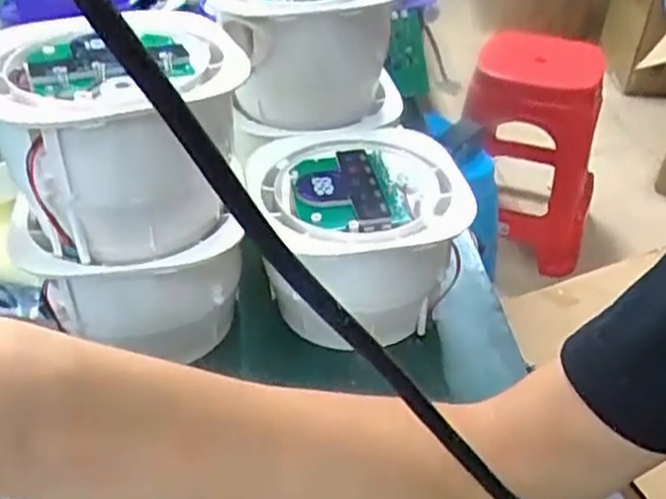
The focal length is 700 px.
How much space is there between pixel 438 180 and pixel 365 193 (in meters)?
0.052

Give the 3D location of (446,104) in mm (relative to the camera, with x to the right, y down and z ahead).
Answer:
(405, -518, 2501)

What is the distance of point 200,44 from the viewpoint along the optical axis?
1.322ft

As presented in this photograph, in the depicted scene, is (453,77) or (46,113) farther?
(453,77)

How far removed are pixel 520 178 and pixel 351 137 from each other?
154.1 cm

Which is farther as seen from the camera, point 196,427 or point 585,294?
point 585,294

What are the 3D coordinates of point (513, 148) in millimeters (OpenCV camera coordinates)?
(539, -303, 2092)

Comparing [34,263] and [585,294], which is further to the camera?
[585,294]

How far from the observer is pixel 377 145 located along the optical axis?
49.3cm

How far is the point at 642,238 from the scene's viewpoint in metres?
2.043

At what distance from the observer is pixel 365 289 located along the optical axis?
42.2cm

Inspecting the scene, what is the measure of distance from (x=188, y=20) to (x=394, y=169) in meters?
0.160

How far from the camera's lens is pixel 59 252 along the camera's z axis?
1.286 ft

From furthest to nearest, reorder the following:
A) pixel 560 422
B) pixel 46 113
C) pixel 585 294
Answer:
pixel 585 294, pixel 46 113, pixel 560 422

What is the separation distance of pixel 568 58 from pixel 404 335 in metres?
1.391

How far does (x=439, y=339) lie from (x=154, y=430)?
0.998 feet

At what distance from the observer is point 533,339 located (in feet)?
3.937

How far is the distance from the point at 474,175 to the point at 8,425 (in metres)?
1.189

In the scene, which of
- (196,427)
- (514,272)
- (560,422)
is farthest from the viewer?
(514,272)

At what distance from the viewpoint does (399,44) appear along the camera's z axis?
69.2cm

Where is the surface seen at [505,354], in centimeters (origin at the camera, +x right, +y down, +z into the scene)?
(11.8, 7.2, 47.8)

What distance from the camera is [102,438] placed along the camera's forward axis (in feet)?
0.640

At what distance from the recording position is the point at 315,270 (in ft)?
1.317
